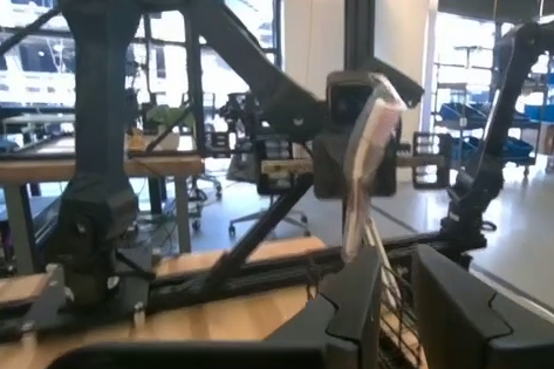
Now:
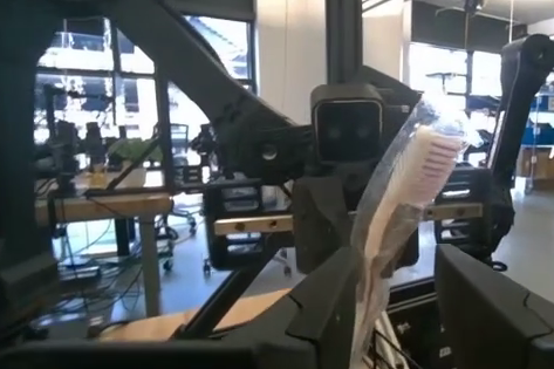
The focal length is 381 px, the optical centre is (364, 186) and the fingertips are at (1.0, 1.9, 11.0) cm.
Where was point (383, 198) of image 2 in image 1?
[359, 145]
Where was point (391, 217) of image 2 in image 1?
[365, 153]
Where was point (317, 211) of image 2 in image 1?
[330, 158]
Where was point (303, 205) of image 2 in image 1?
[320, 155]
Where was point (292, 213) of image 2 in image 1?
[312, 160]
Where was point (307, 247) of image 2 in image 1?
[322, 184]
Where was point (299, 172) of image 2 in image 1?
[317, 134]
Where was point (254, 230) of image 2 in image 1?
[287, 171]
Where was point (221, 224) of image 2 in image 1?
[265, 165]
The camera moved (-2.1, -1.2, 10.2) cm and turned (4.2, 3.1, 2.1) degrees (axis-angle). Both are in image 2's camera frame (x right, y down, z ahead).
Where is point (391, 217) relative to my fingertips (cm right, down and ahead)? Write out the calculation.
Same point in image 1: (365, 153)
Lens distortion: small
Without the rotation = (365, 153) rotated by (-4.2, -3.1, -2.1) degrees = (344, 181)
Shift in x = 344 − 391 = -47 px
Pixels from centre = 344 − 364 = -20 px
Depth = (focal length × move right − pixels from centre × move ahead) ÷ shift = (381 × (-2.1) − (-20) × 10.2) ÷ (-47) = (-800.1 − (-204)) ÷ (-47) = -596.1 ÷ (-47) = 12.7 cm
Right of the camera = (x − centre x) × depth ÷ focal length = (391 − 364) × 12.7 ÷ 381 = 0.9 cm
Down from the camera = (y − centre y) × depth ÷ focal length = (217 − 186) × 12.7 ÷ 381 = 1.0 cm
From the fingertips = (right, down, depth) − fingertips = (0.9, 1.0, 12.7) − (1.0, 1.9, 11.0) = (-0.1, -0.9, 1.7) cm
Between the fingers? no
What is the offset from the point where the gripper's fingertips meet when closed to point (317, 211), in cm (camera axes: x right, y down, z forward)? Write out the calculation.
Same point in image 1: (330, 158)
Lens distortion: small
Without the rotation = (330, 158) rotated by (-4.2, -3.1, -2.1) degrees = (309, 188)
Shift in y = 188 − 211 = -23 px
Pixels from centre = 188 − 186 = 2 px
Depth = (focal length × move down − pixels from centre × move ahead) ÷ shift = (381 × (-1.2) − 2 × 10.2) ÷ (-23) = (-457.2 − 20.4) ÷ (-23) = -477.6 ÷ (-23) = 20.8 cm
Right of the camera = (x − centre x) × depth ÷ focal length = (317 − 364) × 20.8 ÷ 381 = -2.6 cm
Down from the camera = (y − centre y) × depth ÷ focal length = (211 − 186) × 20.8 ÷ 381 = 1.4 cm
From the fingertips = (right, down, depth) − fingertips = (-2.6, 1.4, 20.8) − (1.0, 1.9, 11.0) = (-3.6, -0.5, 9.8) cm
Between the fingers? no
